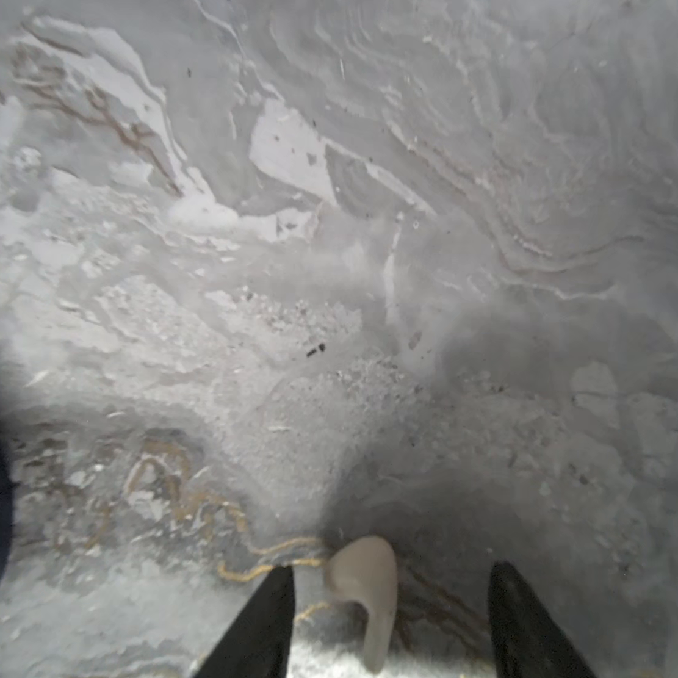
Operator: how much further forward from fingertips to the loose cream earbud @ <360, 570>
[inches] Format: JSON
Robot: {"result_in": 0.3}
